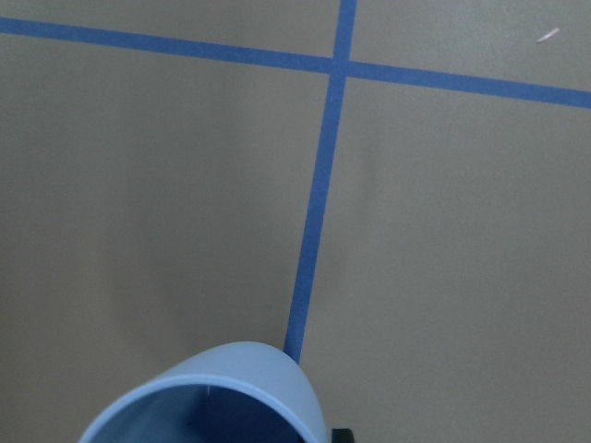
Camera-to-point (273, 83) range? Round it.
26 cm
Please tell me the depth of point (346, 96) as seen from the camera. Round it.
25 cm
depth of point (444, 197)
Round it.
24 cm
